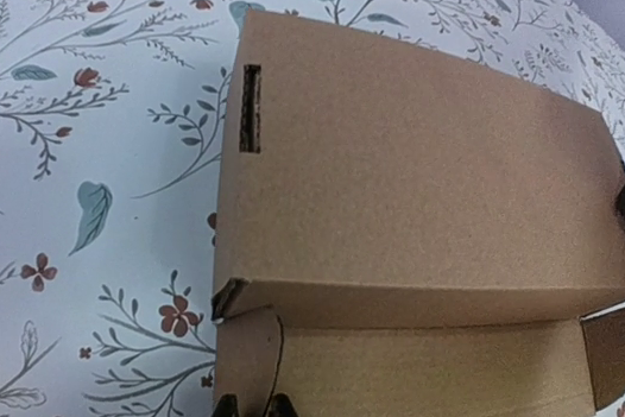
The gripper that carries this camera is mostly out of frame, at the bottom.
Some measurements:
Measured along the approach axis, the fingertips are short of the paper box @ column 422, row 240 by 1.8 cm.
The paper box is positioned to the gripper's right.
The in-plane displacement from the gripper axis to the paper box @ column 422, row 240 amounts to 4.0 cm right and 4.0 cm up.
